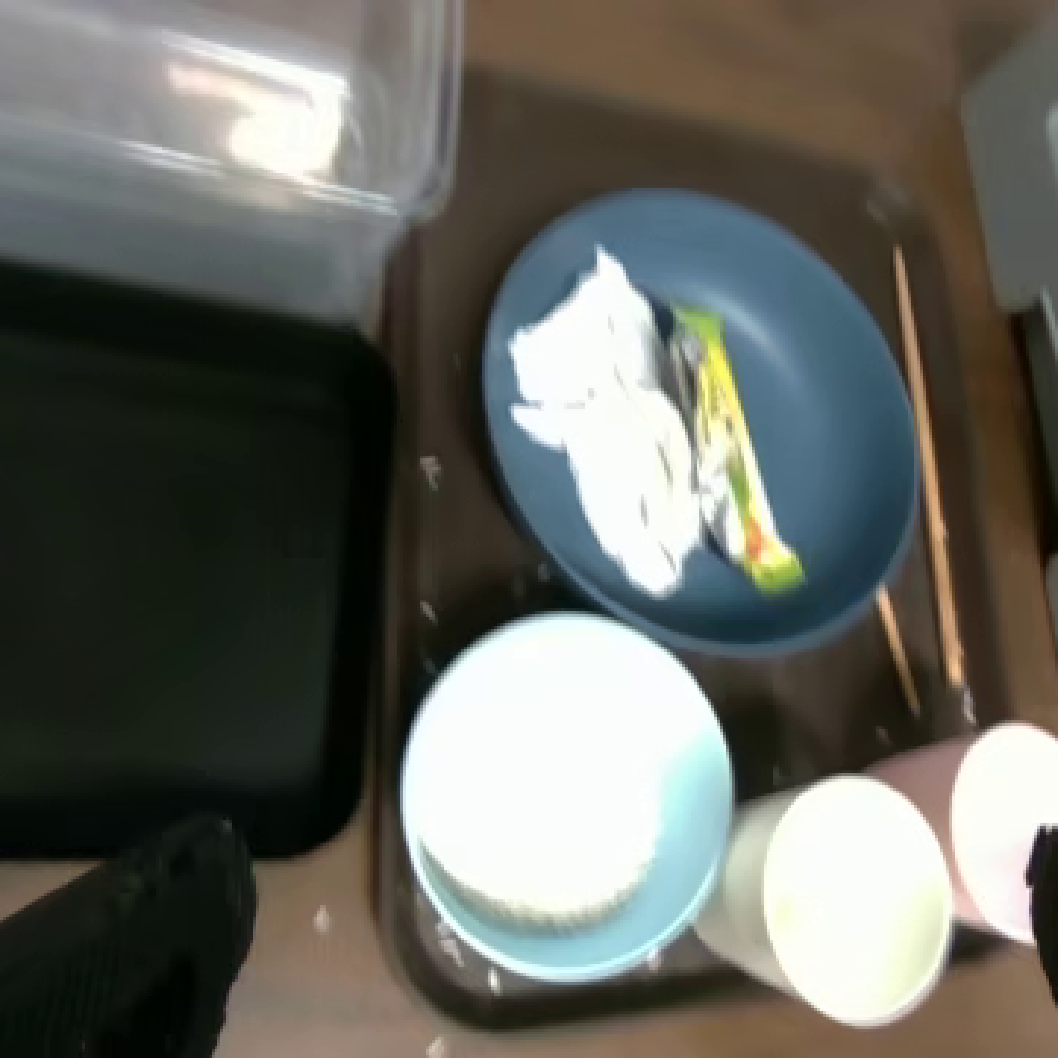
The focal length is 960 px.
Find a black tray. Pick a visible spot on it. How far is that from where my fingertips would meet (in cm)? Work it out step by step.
Where the fingertips would meet: pixel (631, 867), depth: about 9.5 cm
Black tray: pixel (39, 471), depth: about 32.6 cm
Ahead = object depth - fingertip depth = 32.6 - 9.5 = 23.1 cm
Right of the fingertips: about -20.6 cm
Down from the fingertips: about -5.4 cm
Distance = sqrt(ahead^2 + right^2 + down^2) = sqrt(23.1^2 + (-20.6)^2 + (-5.4)^2) = 31.4 cm
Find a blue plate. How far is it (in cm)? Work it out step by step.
Pixel: (712, 260)
Edge pixels: (526, 249), (871, 594)
Size in pixels = sqrt((871 - 526)^2 + (594 - 249)^2) = 488 px
True size: about 20.2 cm
Depth = focal length * true size / size in pixels = 960 * 20.2 / 488 = 39.7 cm
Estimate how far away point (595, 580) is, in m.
0.39
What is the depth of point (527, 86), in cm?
45.3
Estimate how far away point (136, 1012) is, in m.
0.08
